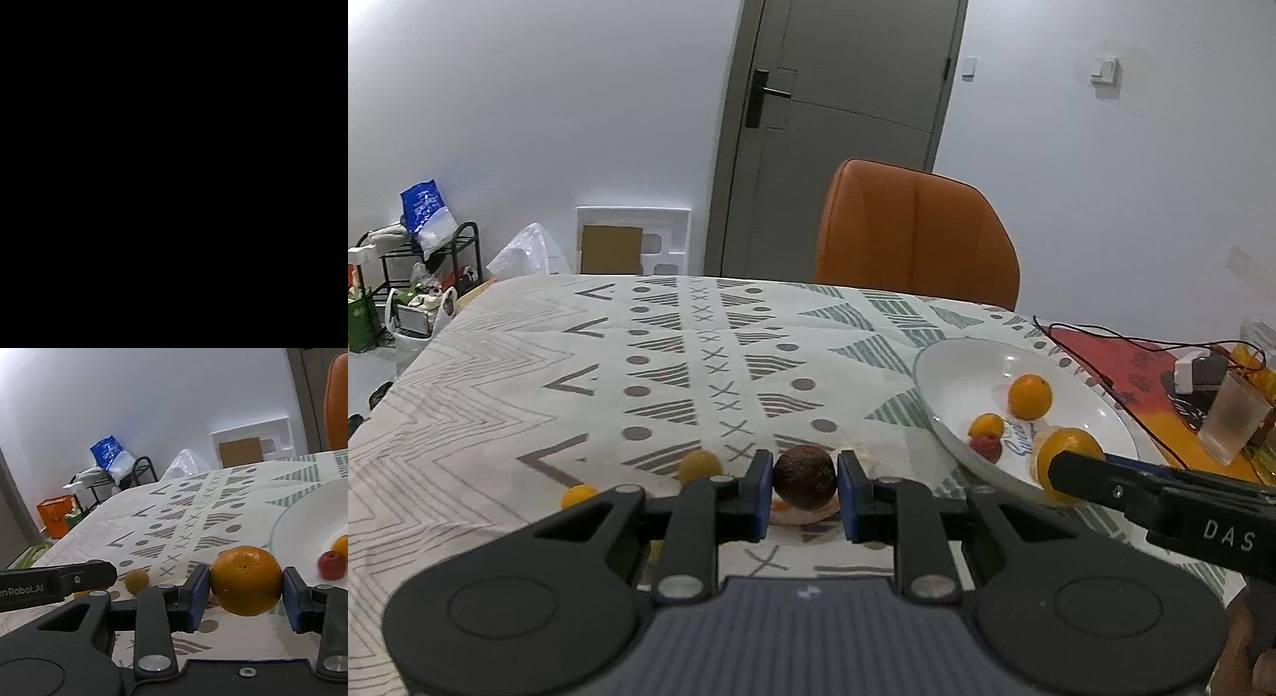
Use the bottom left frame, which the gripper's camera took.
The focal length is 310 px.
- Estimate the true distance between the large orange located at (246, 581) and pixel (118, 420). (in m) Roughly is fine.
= 2.07
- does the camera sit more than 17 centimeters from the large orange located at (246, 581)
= no
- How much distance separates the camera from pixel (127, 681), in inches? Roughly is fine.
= 2
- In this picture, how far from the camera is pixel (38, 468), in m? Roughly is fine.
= 2.59
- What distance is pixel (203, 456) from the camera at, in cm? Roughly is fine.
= 191
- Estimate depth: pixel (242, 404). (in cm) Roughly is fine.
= 164
